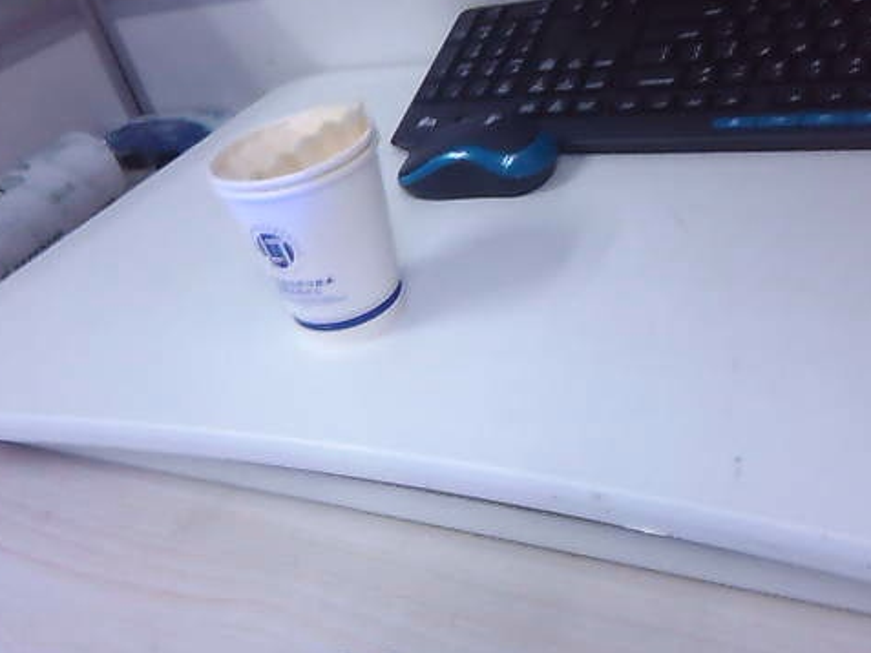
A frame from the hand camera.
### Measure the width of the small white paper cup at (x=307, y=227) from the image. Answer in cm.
6.0 centimeters

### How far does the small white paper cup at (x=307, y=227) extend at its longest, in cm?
10.1 centimeters

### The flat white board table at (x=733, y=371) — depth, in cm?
31.8 centimeters

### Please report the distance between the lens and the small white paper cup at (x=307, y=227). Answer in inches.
13.6 inches

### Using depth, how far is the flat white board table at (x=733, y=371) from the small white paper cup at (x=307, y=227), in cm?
18.0 centimeters

